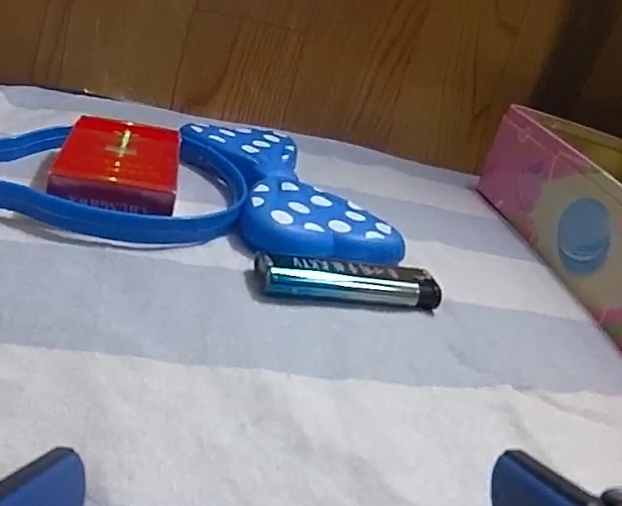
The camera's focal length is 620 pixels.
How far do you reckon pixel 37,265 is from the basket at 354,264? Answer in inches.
Not found.

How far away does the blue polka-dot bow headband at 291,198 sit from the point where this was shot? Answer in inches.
11.5 in.

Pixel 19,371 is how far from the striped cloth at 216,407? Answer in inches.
2.4 in.

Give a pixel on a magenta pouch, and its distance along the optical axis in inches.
Magenta pouch not visible.

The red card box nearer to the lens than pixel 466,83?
Yes.

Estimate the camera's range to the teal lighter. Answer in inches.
9.9 in.

